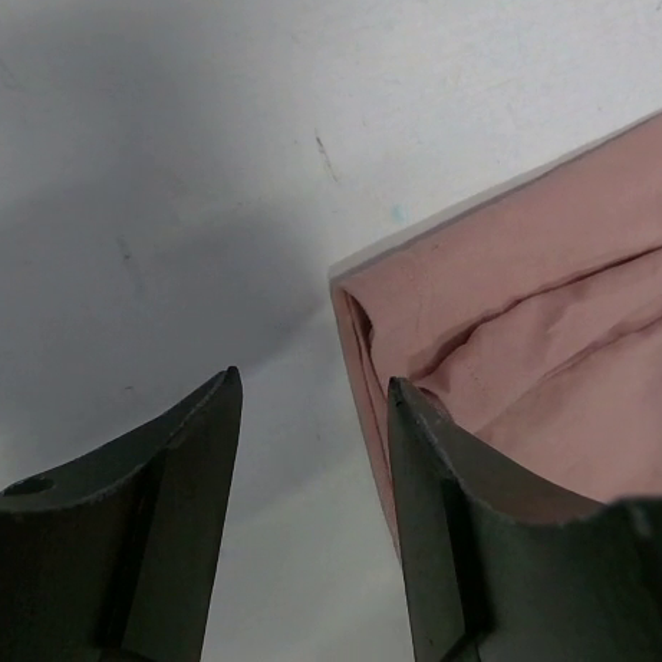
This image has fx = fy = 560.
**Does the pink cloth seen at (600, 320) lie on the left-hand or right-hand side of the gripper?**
right

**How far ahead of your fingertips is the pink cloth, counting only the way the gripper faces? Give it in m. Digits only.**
0.08

